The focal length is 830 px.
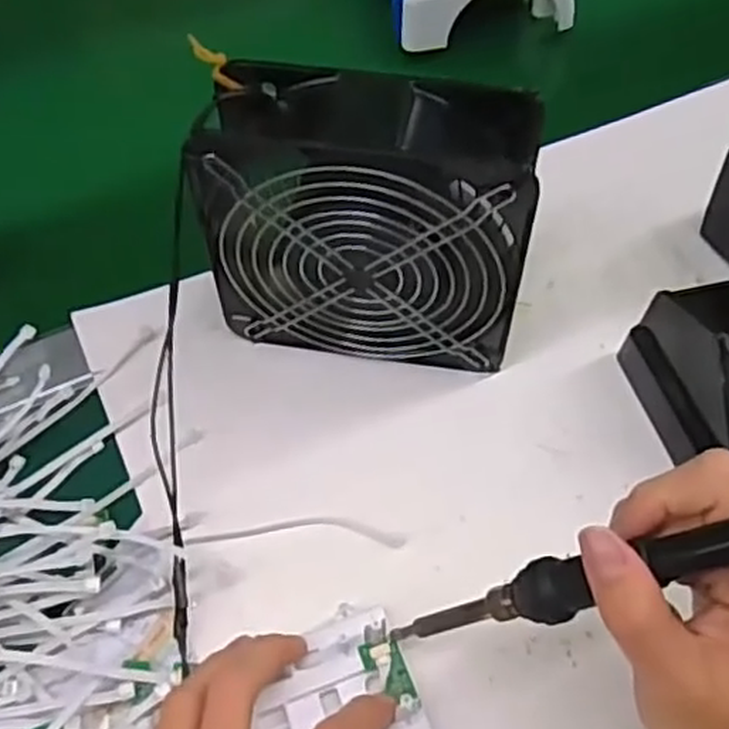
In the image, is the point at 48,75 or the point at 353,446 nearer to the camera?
the point at 353,446

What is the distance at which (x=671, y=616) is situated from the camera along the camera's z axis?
263 millimetres

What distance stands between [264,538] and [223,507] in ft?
0.081

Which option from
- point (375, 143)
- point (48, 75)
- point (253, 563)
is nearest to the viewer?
point (375, 143)

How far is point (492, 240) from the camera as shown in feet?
1.166

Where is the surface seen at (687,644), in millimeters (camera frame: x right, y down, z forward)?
(103, 89, 268)

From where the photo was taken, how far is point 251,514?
1.308 ft

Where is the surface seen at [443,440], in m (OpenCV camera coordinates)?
(0.042, 0.040, 0.439)

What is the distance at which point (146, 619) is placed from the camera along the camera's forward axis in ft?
1.213

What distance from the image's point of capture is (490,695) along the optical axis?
35.0 centimetres

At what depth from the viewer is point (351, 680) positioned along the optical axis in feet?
1.138

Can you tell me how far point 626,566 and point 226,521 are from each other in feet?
0.643

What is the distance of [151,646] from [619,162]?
40.9cm

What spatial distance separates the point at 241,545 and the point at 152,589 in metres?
0.047

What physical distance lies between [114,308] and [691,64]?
1434 millimetres

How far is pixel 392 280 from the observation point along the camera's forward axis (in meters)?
0.390

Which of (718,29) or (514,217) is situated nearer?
(514,217)

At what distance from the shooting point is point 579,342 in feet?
1.531

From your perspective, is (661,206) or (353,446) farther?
(661,206)

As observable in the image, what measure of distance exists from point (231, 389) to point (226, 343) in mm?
28

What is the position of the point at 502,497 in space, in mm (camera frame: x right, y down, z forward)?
(67, 64, 405)

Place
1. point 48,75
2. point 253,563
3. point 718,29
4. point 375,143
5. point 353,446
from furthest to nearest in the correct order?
point 718,29
point 48,75
point 353,446
point 253,563
point 375,143

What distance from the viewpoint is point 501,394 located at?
45.5cm
